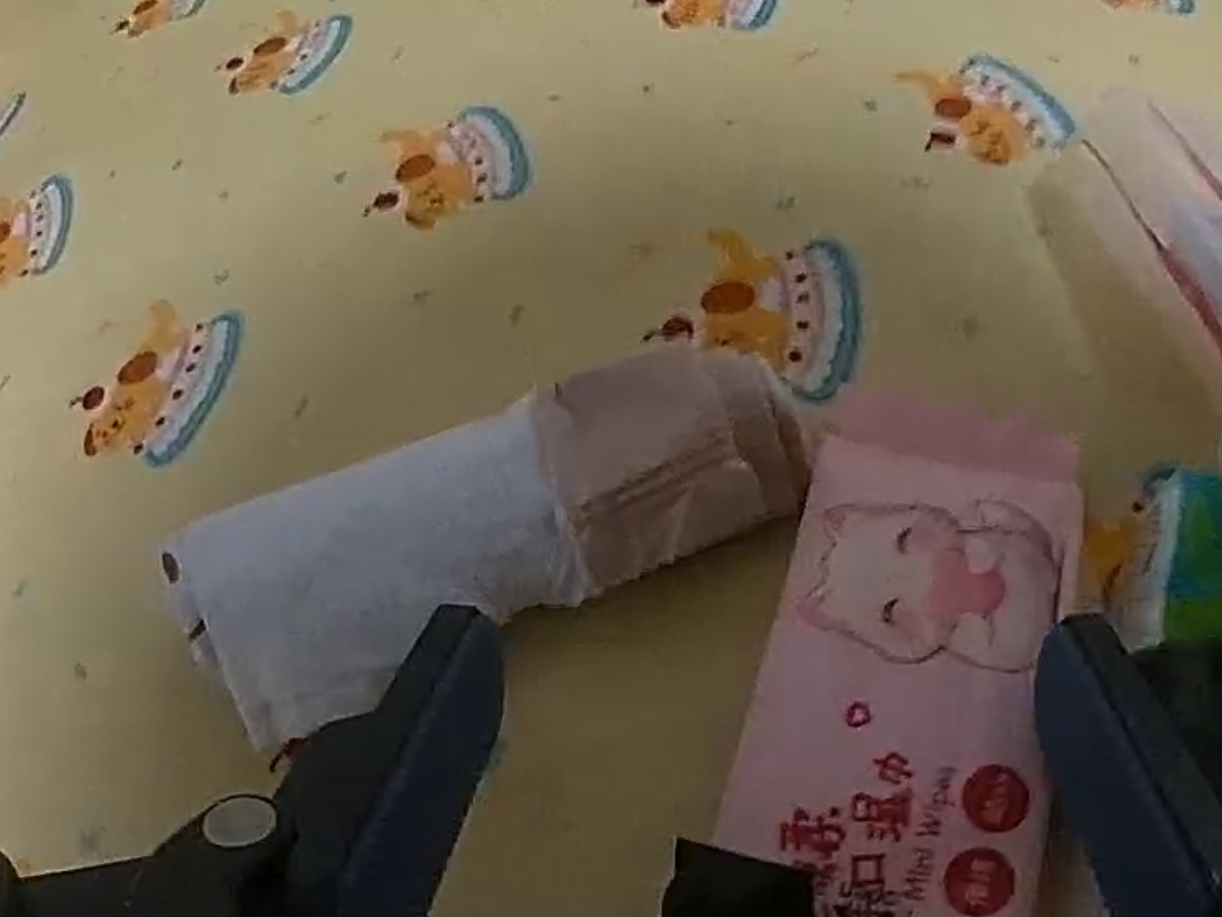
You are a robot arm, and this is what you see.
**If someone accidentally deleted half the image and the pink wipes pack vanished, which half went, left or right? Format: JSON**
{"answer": "right"}

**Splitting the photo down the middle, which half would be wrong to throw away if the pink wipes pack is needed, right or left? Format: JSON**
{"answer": "right"}

